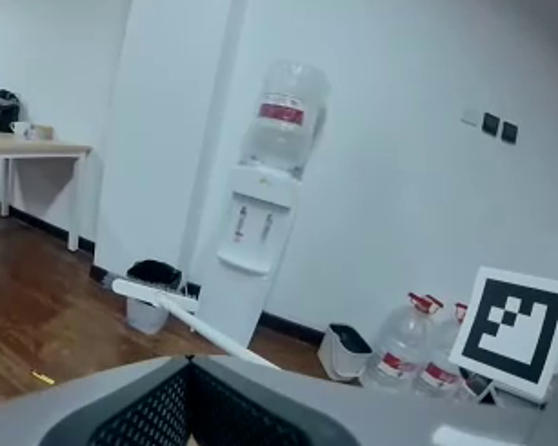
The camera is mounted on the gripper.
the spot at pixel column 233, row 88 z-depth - 4.3 ft.
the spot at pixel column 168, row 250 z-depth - 4.2 ft.
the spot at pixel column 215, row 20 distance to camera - 3.5 ft.
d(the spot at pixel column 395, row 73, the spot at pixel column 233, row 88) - 2.6 ft.
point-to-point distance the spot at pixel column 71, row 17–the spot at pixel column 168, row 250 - 5.7 ft.
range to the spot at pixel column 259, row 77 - 4.3 ft.
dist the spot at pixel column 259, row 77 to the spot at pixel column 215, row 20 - 1.1 ft.
